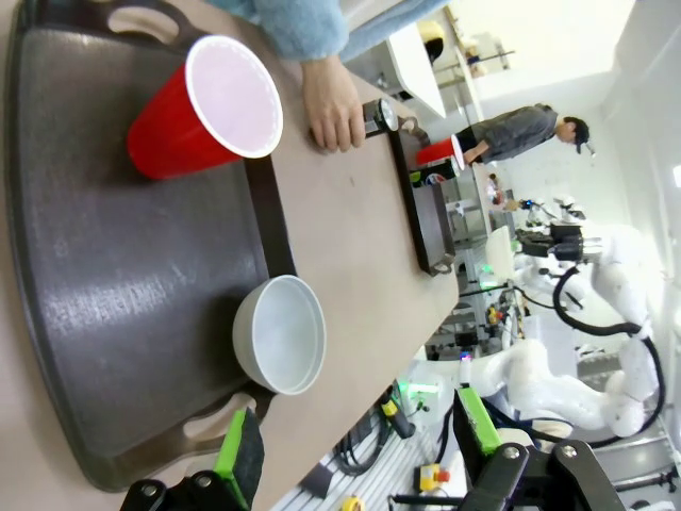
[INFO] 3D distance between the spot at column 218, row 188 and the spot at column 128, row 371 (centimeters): 20.5
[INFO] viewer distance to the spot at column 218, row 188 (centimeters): 38.5
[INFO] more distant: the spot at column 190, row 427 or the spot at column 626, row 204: spot at column 626, row 204
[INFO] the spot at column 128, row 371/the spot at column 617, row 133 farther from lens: spot at column 617, row 133
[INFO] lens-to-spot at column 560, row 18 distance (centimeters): 290.7
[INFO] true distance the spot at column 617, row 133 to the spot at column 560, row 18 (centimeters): 139.0
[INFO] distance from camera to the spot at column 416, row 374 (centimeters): 113.9
